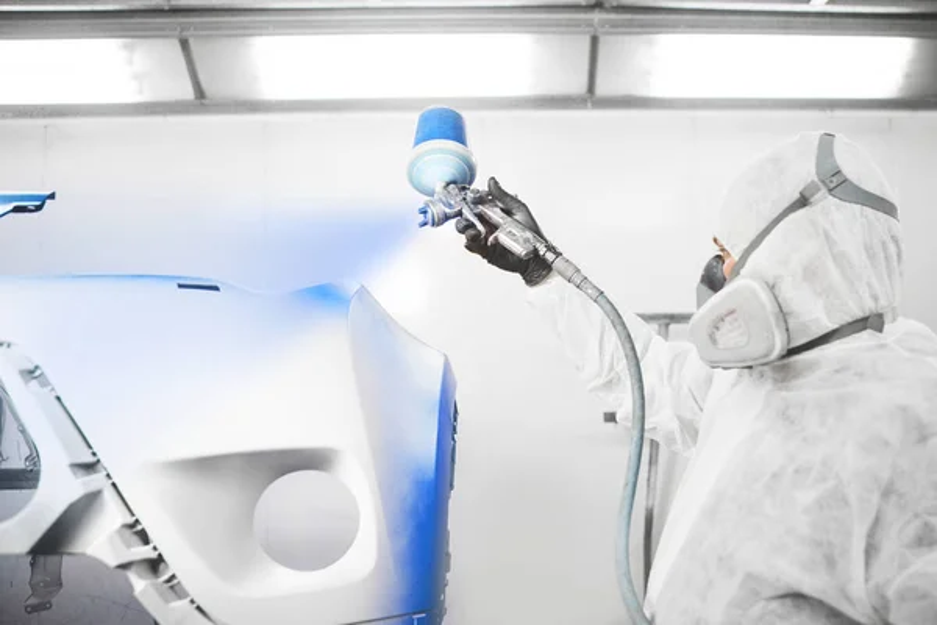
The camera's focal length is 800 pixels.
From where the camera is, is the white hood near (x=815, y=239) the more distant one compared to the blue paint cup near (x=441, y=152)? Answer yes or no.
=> no
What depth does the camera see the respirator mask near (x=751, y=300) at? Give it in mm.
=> 850 mm
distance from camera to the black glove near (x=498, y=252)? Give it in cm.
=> 114.8 cm
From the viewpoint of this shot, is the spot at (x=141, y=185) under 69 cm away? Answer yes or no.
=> no
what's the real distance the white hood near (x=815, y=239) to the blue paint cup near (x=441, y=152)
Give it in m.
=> 0.491 m
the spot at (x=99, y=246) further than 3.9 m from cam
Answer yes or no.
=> no
